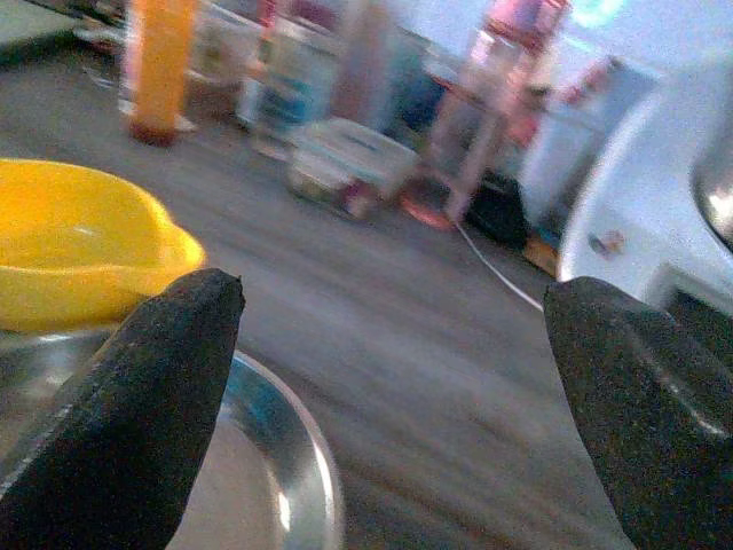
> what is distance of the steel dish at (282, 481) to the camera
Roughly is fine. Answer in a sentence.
The estimated depth of the steel dish at (282, 481) from the camera is 17 cm.
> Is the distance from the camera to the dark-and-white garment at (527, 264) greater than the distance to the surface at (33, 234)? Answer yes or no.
I'd need a view that shows the dark-and-white garment, and this one doesn't.
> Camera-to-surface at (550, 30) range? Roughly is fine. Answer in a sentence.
The camera depth at the surface at (550, 30) is 41 cm.
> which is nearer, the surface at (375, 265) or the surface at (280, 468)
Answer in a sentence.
Looking at the surface at (375, 265) and the surface at (280, 468), the camera sits closer to the surface at (280, 468).
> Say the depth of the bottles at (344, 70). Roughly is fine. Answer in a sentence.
The camera is separated from the bottles at (344, 70) by 49 cm.
